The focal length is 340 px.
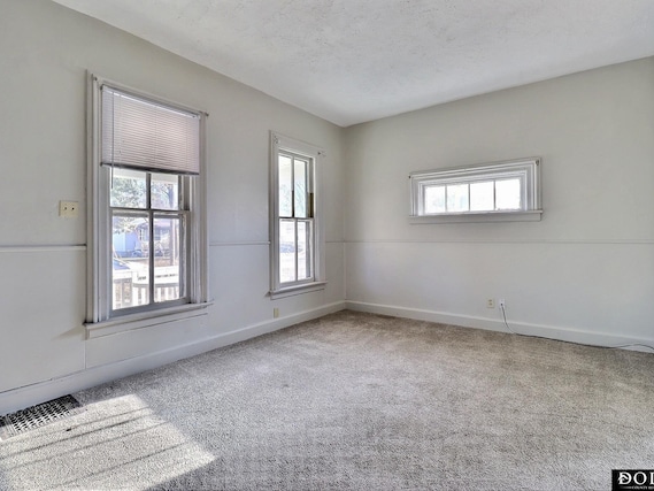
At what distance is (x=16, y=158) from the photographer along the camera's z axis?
2.12m

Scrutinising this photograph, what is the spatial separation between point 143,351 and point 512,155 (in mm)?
4057

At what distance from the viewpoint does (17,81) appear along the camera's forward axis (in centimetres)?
213

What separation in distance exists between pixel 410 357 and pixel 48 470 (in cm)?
252

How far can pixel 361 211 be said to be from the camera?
4.87 meters

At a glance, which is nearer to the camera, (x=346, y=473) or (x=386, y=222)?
(x=346, y=473)

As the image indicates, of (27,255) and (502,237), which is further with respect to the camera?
(502,237)

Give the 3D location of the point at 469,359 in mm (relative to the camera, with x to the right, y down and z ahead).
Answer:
(1246, 993, 2969)

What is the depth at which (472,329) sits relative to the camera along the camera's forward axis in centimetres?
390

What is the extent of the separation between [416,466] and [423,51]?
3.04 m

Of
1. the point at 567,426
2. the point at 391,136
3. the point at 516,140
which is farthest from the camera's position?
the point at 391,136

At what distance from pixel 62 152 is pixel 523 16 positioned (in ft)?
11.1

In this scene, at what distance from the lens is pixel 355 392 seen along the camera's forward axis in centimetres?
236

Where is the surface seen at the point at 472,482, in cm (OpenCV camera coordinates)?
(64, 103, 148)

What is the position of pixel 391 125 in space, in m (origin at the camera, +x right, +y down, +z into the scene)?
(0.86, -1.60, 4.56)

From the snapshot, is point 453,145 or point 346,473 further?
point 453,145

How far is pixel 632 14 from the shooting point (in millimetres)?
2450

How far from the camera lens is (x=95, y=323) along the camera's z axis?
2.43m

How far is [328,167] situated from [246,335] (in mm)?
2499

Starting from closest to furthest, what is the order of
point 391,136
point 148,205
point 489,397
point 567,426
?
point 567,426
point 489,397
point 148,205
point 391,136

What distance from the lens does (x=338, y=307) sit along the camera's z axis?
488cm

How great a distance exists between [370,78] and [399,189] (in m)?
1.52

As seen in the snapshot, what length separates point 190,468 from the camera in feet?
5.20
